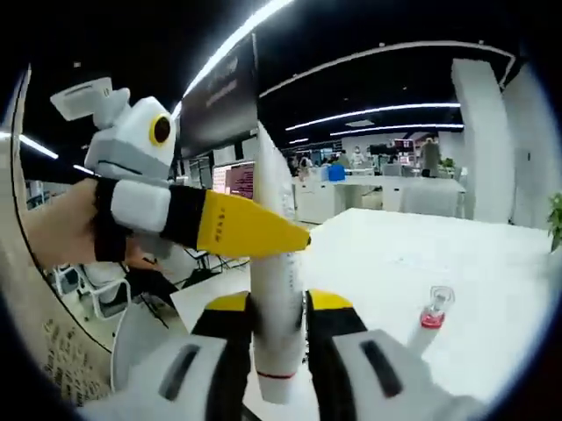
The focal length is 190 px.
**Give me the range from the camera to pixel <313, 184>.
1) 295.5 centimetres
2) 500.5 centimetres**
1

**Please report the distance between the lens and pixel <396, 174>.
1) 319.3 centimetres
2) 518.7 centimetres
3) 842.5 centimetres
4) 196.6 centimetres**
1

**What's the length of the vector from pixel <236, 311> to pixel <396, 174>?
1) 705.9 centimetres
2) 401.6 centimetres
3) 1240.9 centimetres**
2

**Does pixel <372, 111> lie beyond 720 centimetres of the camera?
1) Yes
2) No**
2

